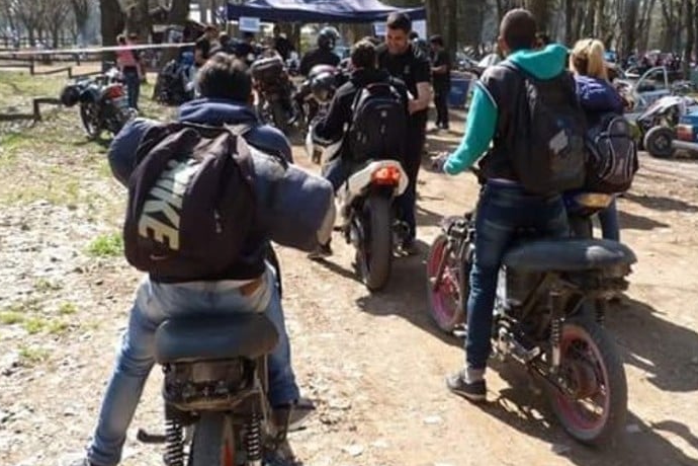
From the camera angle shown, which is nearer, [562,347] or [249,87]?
[249,87]

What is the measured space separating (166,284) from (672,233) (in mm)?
6816

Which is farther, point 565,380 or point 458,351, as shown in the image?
point 458,351

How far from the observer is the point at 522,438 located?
14.0 feet

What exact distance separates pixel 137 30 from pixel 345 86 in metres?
23.8

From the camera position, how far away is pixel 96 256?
7337 millimetres

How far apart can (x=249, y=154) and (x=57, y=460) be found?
1948 millimetres

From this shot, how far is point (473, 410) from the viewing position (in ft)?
15.0

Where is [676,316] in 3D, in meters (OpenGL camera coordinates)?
(2.27, -0.58, -6.12)

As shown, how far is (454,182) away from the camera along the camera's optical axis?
11.0 meters

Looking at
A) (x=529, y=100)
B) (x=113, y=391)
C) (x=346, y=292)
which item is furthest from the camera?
(x=346, y=292)

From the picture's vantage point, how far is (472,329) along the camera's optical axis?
4.51 meters

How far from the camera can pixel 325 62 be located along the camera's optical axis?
1262 centimetres

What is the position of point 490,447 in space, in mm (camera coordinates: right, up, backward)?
(664, -1007, -4186)

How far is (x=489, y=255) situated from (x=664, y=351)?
5.83 ft

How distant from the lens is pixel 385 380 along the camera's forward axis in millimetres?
4979

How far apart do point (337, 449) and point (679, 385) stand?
6.78 ft

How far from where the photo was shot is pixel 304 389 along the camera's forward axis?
4.84 m

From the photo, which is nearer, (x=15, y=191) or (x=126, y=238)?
(x=126, y=238)

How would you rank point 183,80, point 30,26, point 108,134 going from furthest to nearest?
point 30,26
point 183,80
point 108,134

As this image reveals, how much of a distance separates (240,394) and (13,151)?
10.8 metres

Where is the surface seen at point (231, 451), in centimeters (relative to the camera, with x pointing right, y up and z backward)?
(-40, -74, -305)

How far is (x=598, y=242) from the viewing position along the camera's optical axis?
404cm
